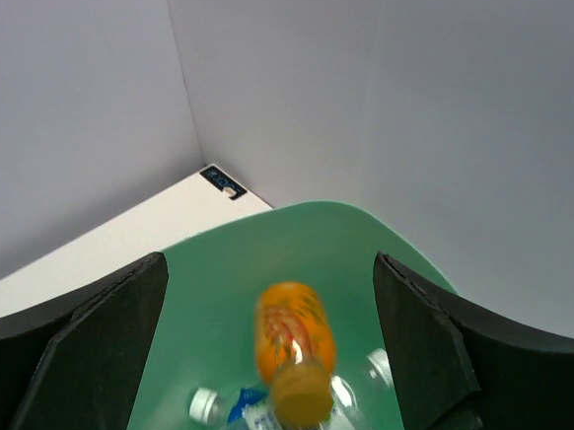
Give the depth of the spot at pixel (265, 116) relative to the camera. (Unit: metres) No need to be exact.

0.55 metres

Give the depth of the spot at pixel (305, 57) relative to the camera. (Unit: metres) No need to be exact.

0.43 metres

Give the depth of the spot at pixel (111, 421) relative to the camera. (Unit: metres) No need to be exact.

0.10 metres

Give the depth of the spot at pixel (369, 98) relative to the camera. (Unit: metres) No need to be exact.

0.39 metres

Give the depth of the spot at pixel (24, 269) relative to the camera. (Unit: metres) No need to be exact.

0.59 metres

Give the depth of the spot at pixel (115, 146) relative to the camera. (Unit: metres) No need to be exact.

0.64 metres

